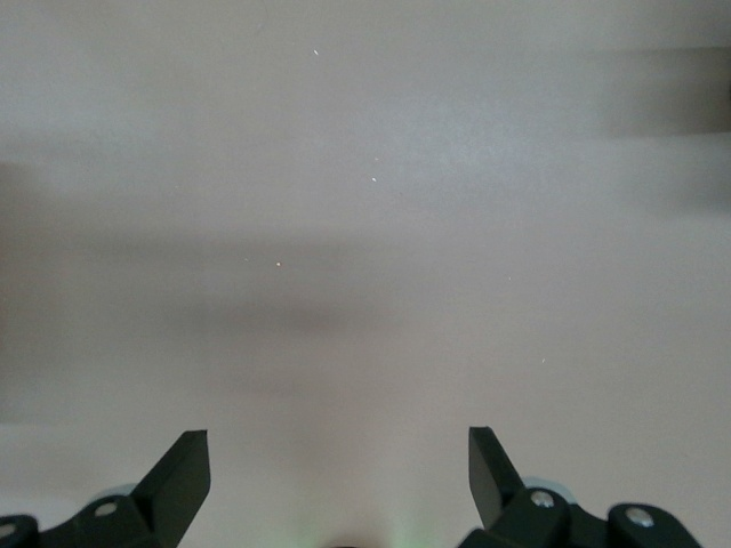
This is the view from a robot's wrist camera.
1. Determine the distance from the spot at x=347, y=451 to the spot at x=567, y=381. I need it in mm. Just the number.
331
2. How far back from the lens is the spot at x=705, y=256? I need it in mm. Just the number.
574
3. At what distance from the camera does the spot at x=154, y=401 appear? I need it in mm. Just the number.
655
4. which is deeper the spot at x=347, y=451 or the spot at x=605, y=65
spot at x=347, y=451
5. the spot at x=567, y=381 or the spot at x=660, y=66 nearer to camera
spot at x=660, y=66
